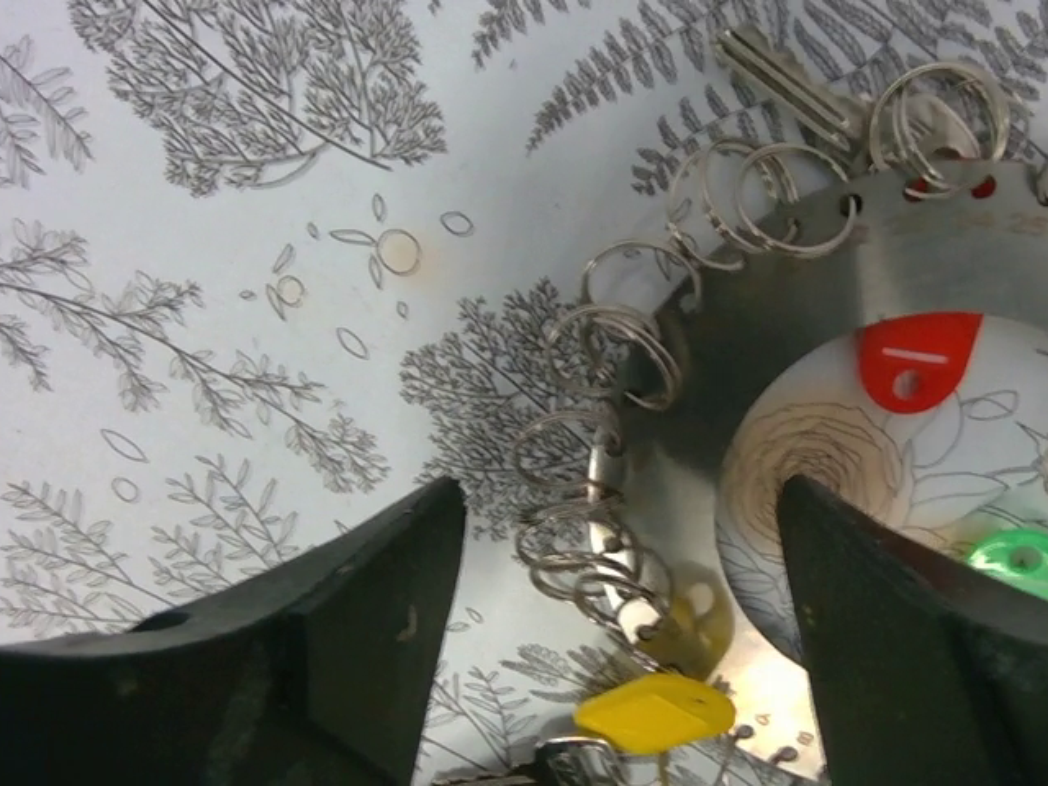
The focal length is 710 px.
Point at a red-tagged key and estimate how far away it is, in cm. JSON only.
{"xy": [914, 347], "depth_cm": 13.8}
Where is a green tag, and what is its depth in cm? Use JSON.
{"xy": [1024, 557], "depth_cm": 14.7}
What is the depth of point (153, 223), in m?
0.147
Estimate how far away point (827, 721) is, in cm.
11.7
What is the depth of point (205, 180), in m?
0.143
